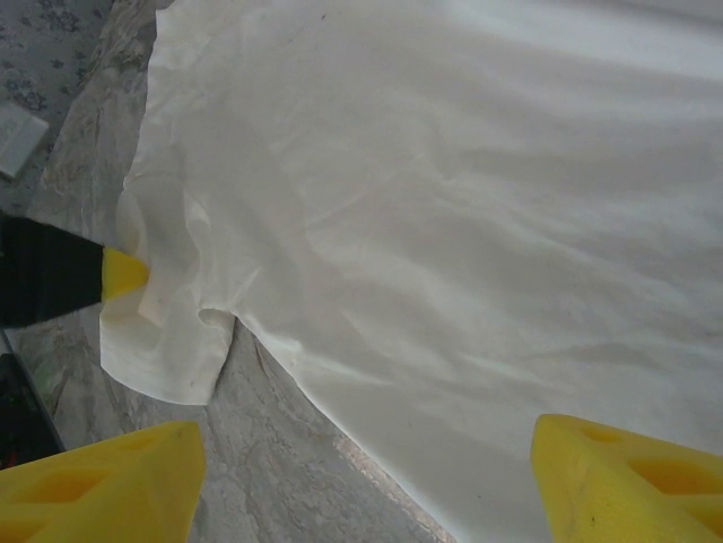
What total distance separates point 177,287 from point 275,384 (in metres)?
0.122

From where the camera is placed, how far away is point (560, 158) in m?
0.186

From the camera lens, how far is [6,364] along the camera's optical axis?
475mm

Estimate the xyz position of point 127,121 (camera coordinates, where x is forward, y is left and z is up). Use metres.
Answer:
(0.450, 0.243, 0.155)

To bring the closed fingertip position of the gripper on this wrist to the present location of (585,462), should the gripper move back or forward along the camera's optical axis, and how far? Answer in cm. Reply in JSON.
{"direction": "back", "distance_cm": 2.0}

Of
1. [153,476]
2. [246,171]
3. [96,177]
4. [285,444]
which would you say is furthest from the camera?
[96,177]

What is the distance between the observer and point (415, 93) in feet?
0.787

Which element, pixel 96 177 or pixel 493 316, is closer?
pixel 493 316

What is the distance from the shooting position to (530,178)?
0.631 feet

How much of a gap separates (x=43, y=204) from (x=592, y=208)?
24.20 inches

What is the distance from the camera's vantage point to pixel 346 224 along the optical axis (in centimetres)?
24.7

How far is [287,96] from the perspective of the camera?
30.3 cm

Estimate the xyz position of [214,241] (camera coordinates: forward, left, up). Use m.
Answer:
(0.314, 0.106, 0.022)

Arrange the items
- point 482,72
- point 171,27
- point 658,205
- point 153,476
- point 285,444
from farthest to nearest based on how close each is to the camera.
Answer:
point 171,27, point 285,444, point 482,72, point 658,205, point 153,476

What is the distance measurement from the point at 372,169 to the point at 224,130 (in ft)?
0.510

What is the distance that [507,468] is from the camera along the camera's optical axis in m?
0.172

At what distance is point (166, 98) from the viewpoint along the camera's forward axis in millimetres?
407

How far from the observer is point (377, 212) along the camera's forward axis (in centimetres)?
23.6

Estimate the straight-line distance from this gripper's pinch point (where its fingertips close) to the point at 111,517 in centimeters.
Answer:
4.8

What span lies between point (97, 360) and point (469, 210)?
0.345 metres

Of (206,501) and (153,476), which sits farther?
(206,501)

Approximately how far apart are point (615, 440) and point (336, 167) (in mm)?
214

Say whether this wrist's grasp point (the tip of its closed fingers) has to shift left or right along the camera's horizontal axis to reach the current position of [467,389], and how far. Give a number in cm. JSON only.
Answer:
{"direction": "right", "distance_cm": 4.3}

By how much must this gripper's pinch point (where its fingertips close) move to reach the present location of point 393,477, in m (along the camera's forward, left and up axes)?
(0.105, -0.013, -0.057)

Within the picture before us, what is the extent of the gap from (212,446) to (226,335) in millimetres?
68

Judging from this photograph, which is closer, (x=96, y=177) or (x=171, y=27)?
(x=171, y=27)

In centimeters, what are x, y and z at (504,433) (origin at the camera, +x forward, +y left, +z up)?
(17.5, -5.6, -6.5)
